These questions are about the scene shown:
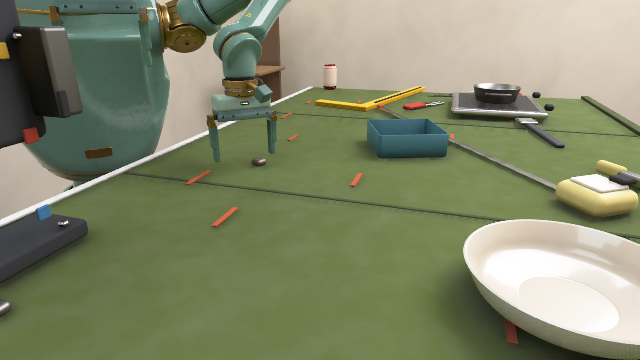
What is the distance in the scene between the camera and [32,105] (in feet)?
1.65

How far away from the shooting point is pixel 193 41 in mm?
1027

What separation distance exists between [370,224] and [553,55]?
2565 mm

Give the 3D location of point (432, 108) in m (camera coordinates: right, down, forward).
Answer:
(0.401, -0.255, 1.459)

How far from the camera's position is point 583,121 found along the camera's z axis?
1.26m

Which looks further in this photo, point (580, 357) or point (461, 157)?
point (461, 157)

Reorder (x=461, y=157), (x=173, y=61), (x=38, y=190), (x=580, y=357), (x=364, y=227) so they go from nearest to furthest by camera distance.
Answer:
(x=580, y=357), (x=364, y=227), (x=461, y=157), (x=38, y=190), (x=173, y=61)

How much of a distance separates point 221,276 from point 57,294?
0.18m

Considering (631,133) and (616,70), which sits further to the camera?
(616,70)

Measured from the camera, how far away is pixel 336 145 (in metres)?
1.02

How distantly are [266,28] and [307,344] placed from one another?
63.0 cm

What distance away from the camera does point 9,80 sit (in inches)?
18.66

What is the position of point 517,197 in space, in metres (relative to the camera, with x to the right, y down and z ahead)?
(0.347, 0.031, 0.719)

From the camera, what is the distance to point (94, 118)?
3.215ft

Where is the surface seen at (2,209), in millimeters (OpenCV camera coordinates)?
(-1212, 113, 1564)

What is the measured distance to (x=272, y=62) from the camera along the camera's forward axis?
2.84 meters

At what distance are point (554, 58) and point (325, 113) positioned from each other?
1.98 metres

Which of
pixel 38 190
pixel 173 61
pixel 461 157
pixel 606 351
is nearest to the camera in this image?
pixel 606 351

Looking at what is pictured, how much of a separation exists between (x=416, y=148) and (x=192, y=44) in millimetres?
615

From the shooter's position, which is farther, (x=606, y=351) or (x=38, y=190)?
(x=38, y=190)

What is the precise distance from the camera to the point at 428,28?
276.2 centimetres

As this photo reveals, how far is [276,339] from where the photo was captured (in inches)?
15.70

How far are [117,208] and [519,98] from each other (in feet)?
4.39
